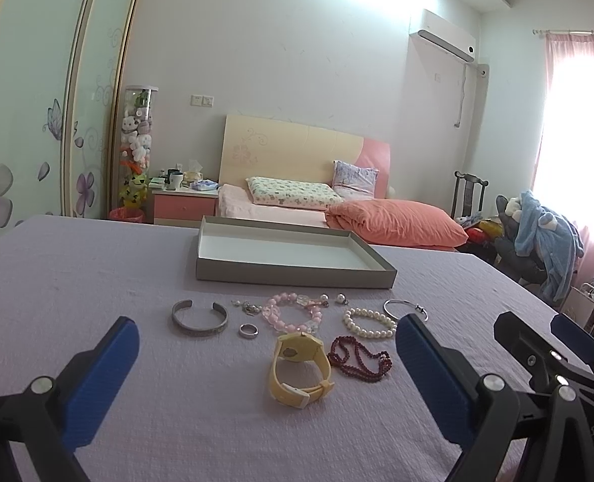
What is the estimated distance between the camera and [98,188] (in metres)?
1.812

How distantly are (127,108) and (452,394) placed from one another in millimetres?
2333

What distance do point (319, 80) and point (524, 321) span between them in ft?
7.775

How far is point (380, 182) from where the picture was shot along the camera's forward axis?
2.674 m

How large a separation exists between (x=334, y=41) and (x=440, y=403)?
2.765 m

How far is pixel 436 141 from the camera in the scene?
9.317 feet

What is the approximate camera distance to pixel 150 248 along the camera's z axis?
48.5 centimetres

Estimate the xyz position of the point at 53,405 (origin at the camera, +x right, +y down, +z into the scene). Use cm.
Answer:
(-6.0, 4.3, 5.1)

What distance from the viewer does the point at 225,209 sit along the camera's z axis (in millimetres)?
1876

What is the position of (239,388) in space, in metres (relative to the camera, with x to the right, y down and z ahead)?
(-0.049, 0.134, 0.255)

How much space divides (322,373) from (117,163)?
7.558ft

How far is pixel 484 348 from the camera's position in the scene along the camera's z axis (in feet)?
1.222

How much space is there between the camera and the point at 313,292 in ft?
1.495

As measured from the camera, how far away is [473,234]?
2.236 meters

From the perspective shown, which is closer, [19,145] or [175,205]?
[19,145]

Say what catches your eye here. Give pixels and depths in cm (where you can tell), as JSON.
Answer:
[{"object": "pearl bracelet", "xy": [369, 322]}, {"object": "dark red bead string", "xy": [359, 358]}, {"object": "silver cuff", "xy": [199, 319], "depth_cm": 34.0}, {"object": "ring", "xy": [249, 332]}, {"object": "grey tray", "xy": [290, 273], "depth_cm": 45.1}, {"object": "bed", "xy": [320, 207]}]

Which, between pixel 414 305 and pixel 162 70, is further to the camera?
pixel 162 70

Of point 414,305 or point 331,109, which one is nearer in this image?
point 414,305
